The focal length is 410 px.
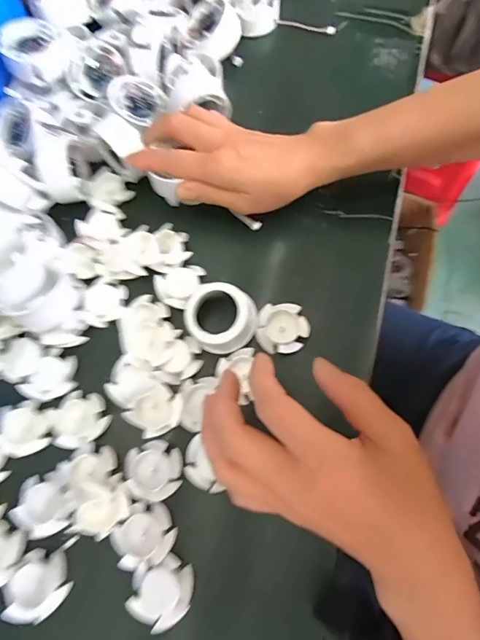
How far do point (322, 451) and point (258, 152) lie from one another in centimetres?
22.8

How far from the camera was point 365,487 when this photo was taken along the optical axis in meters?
0.19

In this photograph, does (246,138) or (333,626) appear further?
(246,138)

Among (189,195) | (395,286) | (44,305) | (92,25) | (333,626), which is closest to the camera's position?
(333,626)

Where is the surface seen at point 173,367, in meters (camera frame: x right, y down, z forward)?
(-0.052, 0.037, 0.318)

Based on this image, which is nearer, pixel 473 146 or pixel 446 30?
pixel 473 146

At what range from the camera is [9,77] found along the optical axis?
0.39 metres

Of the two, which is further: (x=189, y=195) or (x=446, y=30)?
(x=446, y=30)

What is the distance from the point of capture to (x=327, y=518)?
0.20 meters

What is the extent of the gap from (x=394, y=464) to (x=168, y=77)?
38.9cm

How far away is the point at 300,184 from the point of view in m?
0.32

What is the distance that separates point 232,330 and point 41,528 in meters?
0.20

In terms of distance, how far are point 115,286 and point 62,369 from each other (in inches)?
3.14

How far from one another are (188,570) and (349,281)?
312mm

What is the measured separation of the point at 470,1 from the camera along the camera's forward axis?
0.65 m

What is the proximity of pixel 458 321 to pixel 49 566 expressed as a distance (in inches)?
42.75

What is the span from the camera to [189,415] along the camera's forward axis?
1.004 ft

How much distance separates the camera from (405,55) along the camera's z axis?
0.41 meters

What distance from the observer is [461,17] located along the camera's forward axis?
2.209ft

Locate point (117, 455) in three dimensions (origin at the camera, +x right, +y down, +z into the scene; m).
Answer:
(-0.093, 0.103, 0.309)

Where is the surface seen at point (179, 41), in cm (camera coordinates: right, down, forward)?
(-6.0, -27.3, 39.9)

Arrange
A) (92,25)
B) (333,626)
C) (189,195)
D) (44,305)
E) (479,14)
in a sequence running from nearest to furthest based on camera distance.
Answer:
(333,626) < (44,305) < (189,195) < (92,25) < (479,14)

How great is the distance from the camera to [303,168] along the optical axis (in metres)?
0.31
